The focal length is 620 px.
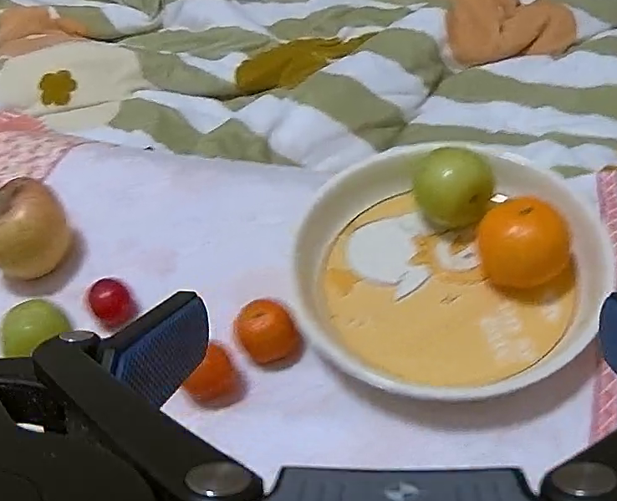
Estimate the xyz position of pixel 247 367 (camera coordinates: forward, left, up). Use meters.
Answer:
(0.371, 0.037, -0.070)

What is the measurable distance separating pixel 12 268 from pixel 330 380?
23.2cm

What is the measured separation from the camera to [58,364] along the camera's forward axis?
0.295 feet

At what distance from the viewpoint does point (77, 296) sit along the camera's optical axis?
0.423 m

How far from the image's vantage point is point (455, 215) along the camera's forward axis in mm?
394

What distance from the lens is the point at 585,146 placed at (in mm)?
654

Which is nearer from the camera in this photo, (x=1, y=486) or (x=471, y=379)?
(x=1, y=486)

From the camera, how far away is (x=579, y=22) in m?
0.879

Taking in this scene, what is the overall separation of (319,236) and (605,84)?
0.597 meters

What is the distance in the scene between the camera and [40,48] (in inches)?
38.78

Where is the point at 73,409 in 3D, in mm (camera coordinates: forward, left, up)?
(82, 33, -23)

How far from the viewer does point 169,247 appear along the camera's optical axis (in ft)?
1.455

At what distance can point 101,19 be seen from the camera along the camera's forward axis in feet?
3.447

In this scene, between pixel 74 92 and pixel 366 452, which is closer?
pixel 366 452

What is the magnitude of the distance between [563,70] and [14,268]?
76.6 centimetres

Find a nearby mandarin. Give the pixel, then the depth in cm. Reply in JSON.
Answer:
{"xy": [267, 329], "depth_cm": 35.6}

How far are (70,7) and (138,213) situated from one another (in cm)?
79.5

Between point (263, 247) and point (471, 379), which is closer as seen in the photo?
point (471, 379)
